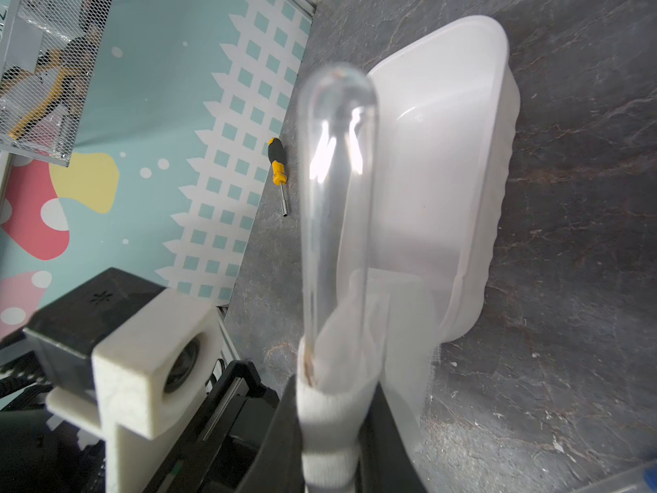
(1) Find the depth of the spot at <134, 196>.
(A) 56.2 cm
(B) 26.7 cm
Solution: A
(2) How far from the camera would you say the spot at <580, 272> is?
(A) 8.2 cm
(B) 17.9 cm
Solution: B
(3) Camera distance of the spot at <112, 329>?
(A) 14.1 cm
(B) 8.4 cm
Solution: B
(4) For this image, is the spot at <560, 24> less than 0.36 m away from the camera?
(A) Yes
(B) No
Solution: A
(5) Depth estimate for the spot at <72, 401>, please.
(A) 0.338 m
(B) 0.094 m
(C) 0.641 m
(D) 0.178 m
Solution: B
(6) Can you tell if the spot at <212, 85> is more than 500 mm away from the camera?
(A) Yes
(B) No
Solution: A
